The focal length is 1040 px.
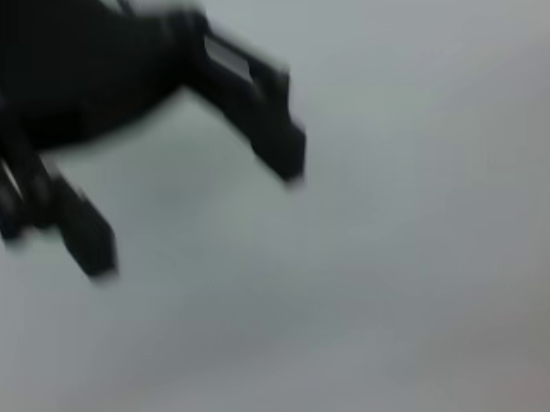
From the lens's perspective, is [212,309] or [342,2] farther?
[342,2]

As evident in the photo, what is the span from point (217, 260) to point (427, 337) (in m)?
0.095

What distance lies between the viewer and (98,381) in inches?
15.62

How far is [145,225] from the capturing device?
1.489 ft

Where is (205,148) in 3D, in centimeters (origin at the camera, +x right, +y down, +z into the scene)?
(-3.2, -2.7, 48.3)

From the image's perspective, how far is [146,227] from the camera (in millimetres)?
453

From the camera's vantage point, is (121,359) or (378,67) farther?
(378,67)

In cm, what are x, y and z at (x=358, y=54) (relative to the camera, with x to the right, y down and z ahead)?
(4.1, -7.4, 50.7)

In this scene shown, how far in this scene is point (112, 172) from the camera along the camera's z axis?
19.12 inches

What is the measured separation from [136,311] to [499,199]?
0.493ft

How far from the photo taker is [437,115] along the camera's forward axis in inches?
18.14

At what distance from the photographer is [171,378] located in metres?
0.391

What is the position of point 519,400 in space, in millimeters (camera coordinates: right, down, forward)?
(79, 63, 353)

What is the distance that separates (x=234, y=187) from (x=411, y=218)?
8.2cm

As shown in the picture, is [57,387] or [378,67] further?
[378,67]

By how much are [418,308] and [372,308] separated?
1.7 cm

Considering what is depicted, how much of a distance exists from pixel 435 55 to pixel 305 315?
159mm

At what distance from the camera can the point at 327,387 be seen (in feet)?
1.224

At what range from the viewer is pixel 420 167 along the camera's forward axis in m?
0.440

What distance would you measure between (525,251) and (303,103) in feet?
0.453

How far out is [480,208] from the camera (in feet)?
1.368
